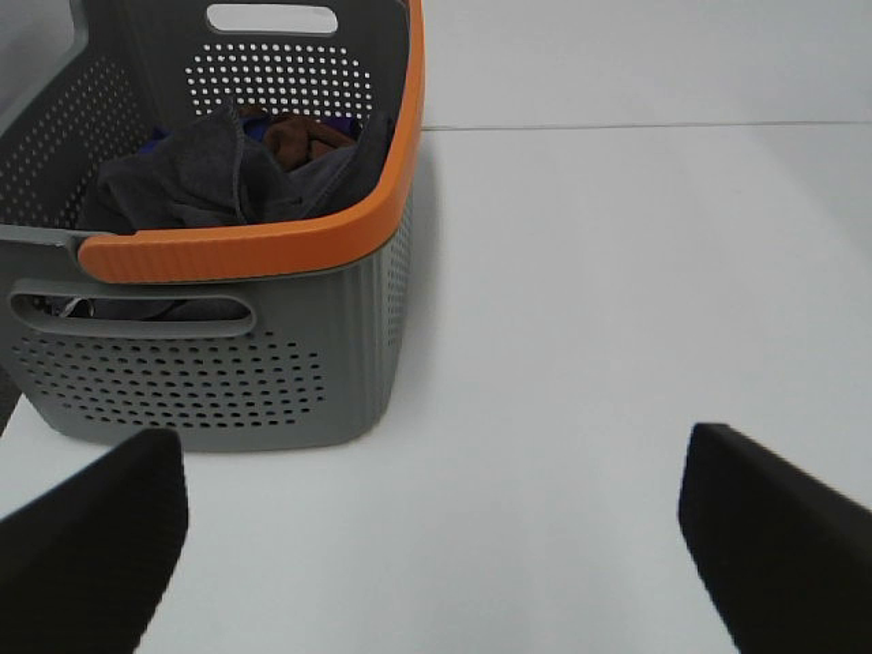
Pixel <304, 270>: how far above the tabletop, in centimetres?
17.2 cm
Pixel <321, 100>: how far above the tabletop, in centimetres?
7.1 cm
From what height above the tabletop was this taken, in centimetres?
38.4 cm
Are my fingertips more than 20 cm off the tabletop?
Yes
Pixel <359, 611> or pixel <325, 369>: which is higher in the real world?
Pixel <325, 369>
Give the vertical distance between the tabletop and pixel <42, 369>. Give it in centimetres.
8.8 cm
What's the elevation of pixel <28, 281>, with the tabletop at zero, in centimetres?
16.2 cm
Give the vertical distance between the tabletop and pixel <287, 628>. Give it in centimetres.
0.0 cm
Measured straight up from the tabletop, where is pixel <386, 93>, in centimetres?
8.5 cm
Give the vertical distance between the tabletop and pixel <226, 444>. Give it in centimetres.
1.5 cm
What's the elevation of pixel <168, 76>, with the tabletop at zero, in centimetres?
9.6 cm
